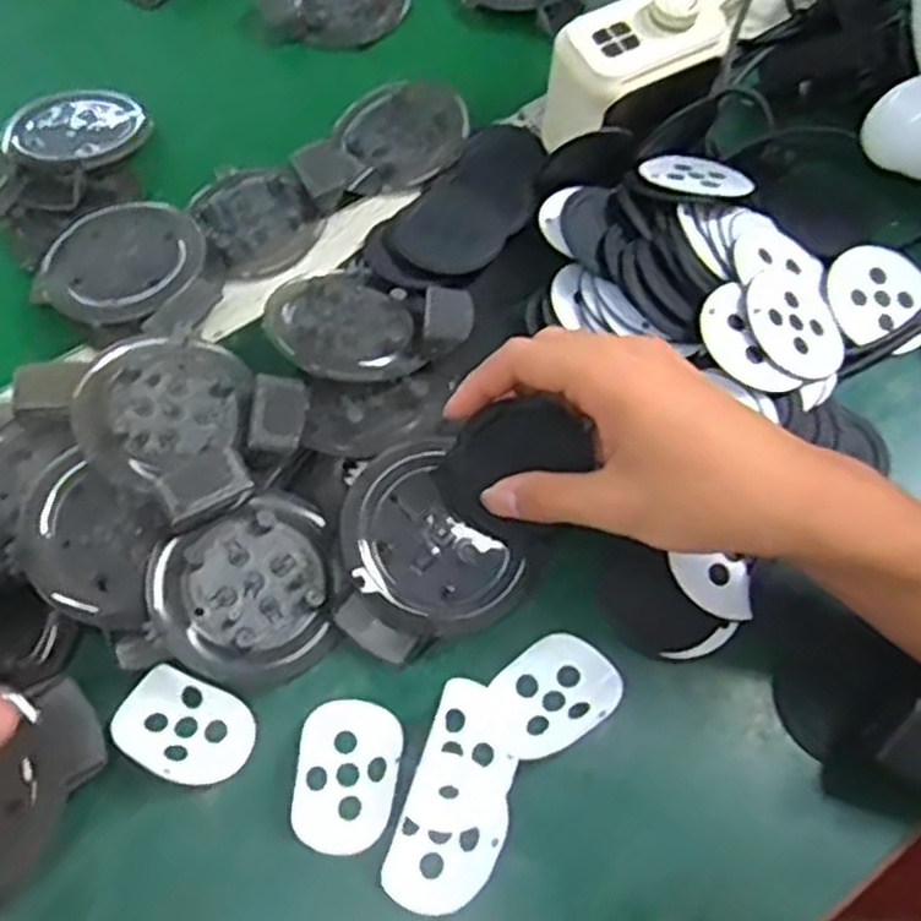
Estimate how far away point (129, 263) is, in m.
0.48
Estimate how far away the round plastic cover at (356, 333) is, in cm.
45.3
